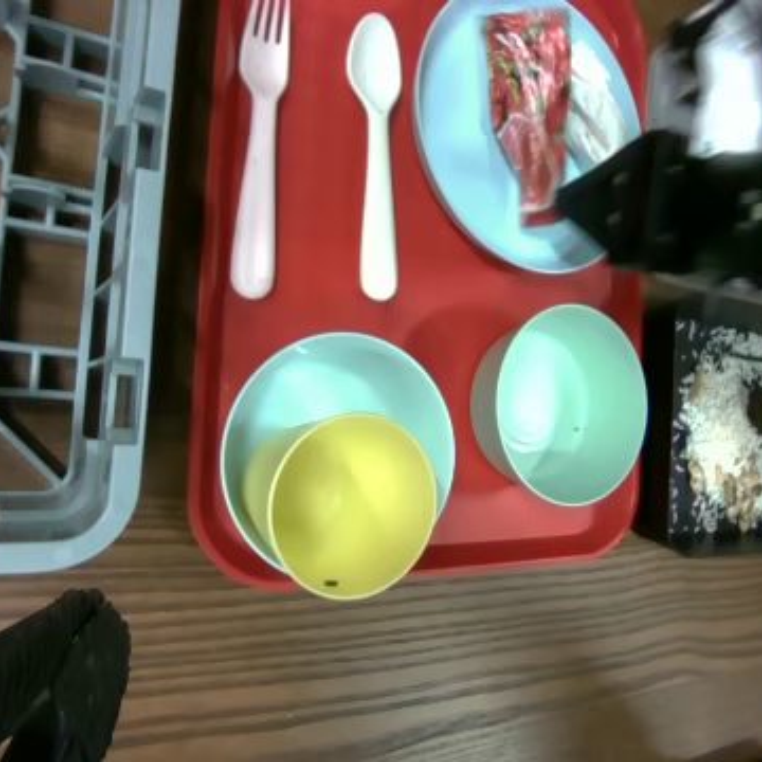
Operator: Which direction and how far sideways to align the fingertips with the red tray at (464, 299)? Use m.
Robot: Right 0.006 metres.
Operator: If the end effector travels 0.2 metres straight along where it's pointed, does it stop short of the red tray? Write 1 for yes and 0 for no.
Robot: 1
